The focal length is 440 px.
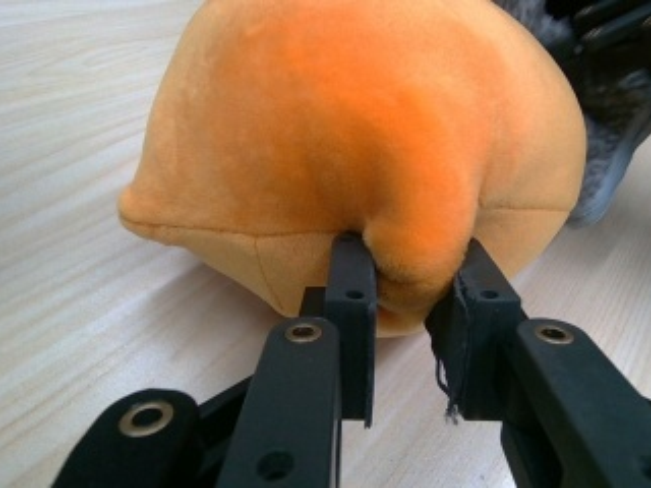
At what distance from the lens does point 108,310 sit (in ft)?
0.510

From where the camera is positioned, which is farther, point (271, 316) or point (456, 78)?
point (271, 316)

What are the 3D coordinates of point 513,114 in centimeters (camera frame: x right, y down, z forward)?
(4.6, -3.2, 10.4)

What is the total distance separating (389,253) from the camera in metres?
0.086

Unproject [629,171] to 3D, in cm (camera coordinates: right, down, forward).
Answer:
(20.2, -4.8, 27.5)

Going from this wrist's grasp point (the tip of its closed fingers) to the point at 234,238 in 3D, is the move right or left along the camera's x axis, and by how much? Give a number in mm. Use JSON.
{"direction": "left", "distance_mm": 41}

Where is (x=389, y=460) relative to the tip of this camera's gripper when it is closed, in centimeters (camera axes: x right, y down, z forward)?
(0.1, 6.0, 2.4)

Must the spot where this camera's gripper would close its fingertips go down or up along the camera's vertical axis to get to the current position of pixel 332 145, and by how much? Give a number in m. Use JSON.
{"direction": "up", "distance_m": 0.027}

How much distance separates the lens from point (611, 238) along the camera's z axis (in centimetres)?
22.6

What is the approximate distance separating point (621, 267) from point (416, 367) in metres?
0.135

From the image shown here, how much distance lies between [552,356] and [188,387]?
11.4 cm

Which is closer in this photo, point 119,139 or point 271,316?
point 271,316

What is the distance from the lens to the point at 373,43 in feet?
0.271

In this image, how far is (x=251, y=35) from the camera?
89 millimetres

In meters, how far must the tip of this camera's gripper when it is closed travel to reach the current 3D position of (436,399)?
0.065

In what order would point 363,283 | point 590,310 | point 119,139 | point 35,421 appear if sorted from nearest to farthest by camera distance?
1. point 363,283
2. point 35,421
3. point 590,310
4. point 119,139

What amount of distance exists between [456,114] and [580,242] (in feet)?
0.585

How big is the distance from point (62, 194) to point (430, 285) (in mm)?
161

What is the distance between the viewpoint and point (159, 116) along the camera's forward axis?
0.344ft

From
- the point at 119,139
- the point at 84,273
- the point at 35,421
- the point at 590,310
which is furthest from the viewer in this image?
the point at 119,139

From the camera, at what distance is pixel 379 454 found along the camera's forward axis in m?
0.137

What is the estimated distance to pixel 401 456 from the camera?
0.138 metres

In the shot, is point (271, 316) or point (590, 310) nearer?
point (271, 316)

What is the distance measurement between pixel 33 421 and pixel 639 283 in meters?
0.253

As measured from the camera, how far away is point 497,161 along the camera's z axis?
0.091 m

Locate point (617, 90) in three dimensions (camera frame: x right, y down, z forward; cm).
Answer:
(11.6, -6.1, 16.5)

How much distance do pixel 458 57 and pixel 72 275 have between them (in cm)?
14.5
